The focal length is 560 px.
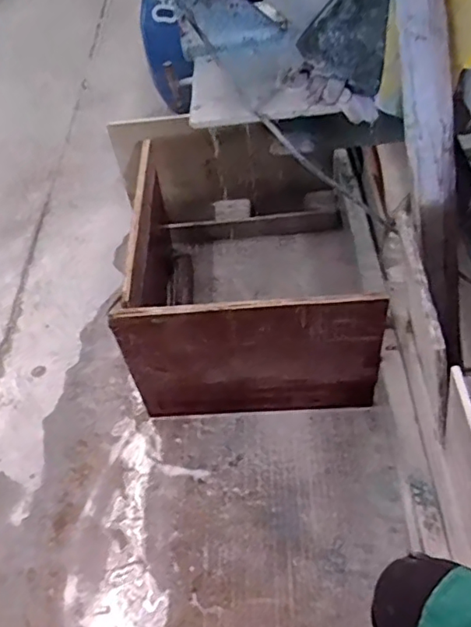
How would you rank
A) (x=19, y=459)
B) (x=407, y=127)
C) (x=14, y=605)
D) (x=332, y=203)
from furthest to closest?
(x=332, y=203), (x=19, y=459), (x=14, y=605), (x=407, y=127)

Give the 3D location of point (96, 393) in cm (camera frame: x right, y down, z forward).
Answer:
(-38.6, 22.1, 154.5)

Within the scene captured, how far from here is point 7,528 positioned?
1296mm

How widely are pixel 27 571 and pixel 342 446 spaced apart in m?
0.78

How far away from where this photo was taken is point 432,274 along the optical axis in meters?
1.12

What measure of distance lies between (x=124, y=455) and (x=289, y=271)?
717 millimetres

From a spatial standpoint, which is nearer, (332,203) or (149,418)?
(149,418)

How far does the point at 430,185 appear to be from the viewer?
101.9 cm

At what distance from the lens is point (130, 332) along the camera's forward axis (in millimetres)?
1182

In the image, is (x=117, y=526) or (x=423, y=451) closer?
(x=423, y=451)

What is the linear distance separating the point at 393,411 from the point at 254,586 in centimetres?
47.4

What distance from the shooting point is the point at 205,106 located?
1.03 metres

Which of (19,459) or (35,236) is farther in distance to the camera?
(35,236)

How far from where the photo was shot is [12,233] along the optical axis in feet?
6.42

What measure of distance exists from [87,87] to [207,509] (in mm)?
2015

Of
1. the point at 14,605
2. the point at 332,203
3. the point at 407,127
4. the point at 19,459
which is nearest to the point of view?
the point at 407,127

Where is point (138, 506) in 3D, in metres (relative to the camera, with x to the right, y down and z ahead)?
(-0.230, 0.458, 1.326)

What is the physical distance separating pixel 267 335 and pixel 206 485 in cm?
41.4

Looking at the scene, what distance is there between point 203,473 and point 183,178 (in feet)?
2.95

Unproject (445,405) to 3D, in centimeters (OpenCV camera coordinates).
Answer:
(33.9, 14.9, 92.0)

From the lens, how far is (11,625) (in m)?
1.18

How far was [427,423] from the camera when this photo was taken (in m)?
1.11

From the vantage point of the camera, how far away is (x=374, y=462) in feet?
4.39
